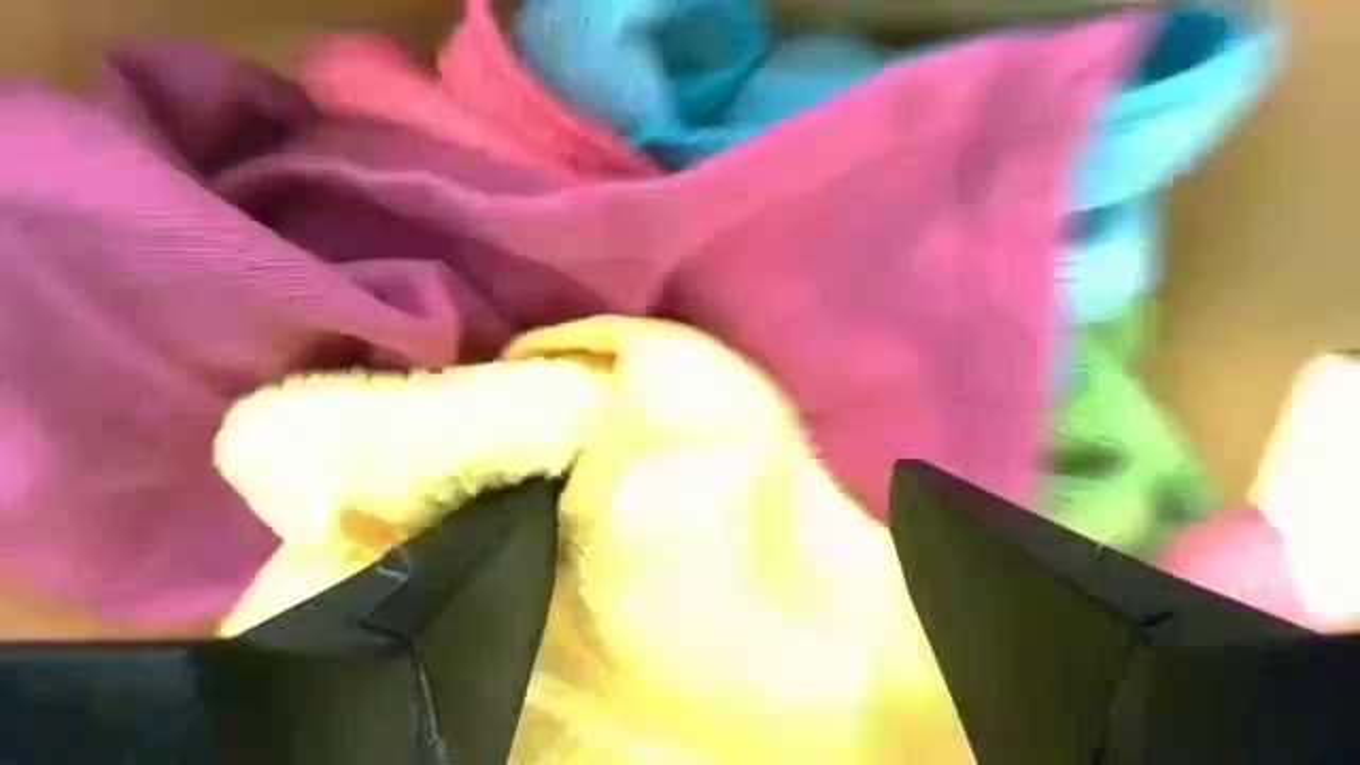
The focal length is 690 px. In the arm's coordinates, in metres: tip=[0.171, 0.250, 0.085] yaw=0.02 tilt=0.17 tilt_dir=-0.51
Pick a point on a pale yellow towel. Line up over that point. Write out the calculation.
Pale yellow towel: at (619, 404)
Going straight down, the gripper lands at: (747, 500)
Error right in the image ≈ -0.020 m
Error up in the image ≈ 0.018 m
Image right, in the arm's axes = (cos(yaw), sin(yaw)) = (cos(0.02), sin(0.02)) = (1.000, 0.020)
Image up, in the arm's axes = (-sin(yaw), cos(yaw)) = (-0.020, 1.000)
Move = error right × image right + error up × image up = -0.020 × (1.000, 0.020) + 0.018 × (-0.020, 1.000) = (-0.020, 0.018) m
Goal = tip + move = (0.171, 0.250) + (-0.020, 0.018) = (0.151, 0.268) m
Distance to move = √((-0.020)² + 0.018²) = 0.027 m
Lined up to begin with (within 0.02 m)? 0.027 ≥ 0.02, so no
